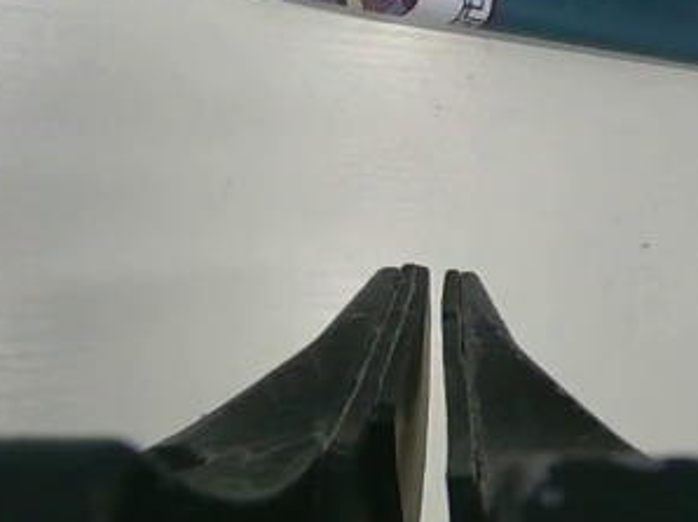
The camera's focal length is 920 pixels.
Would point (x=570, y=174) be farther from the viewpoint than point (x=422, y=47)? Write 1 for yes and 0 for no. 1
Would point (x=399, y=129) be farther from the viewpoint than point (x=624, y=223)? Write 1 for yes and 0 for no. 0
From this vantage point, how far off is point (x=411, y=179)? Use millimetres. 307 mm
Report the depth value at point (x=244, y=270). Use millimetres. 280 mm
